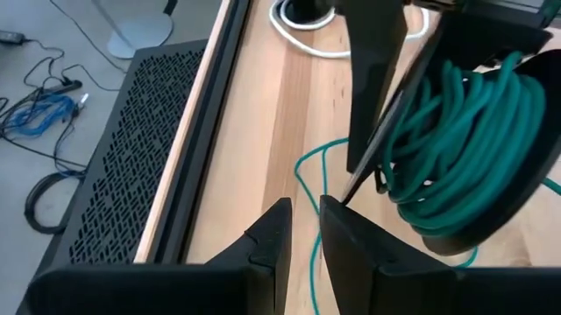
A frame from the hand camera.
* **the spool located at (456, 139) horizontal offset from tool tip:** Right 36 mm.
